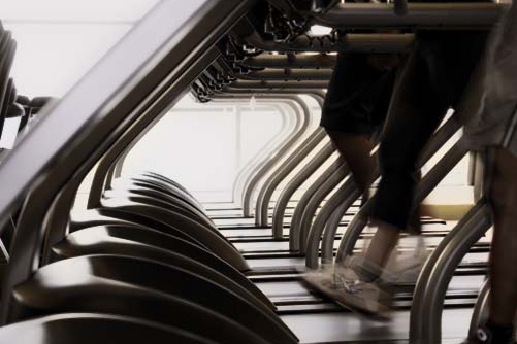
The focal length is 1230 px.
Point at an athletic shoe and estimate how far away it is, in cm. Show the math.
Position in the image: (352, 290)
Endpoints: (305, 273), (390, 308)
Apparent size = √((390 − 305)² + (308 − 273)²) = 92 px
Physical size ≈ 29.6 cm
Distance = focal length × physical size ÷ apparent size = 1230 × 29.6 ÷ 92 = 395.7 cm
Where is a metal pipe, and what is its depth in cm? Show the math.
Position in the image: (414, 15)
Endpoints: (313, 18), (507, 7)
Apparent size = √((507 − 313)² + (18 − 7)²) = 194 px
Physical size ≈ 48.2 cm
Distance = focal length × physical size ÷ apparent size = 1230 × 48.2 ÷ 194 = 305.6 cm
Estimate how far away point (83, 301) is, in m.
2.391
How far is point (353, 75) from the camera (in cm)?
443.2
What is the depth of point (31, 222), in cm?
246.1
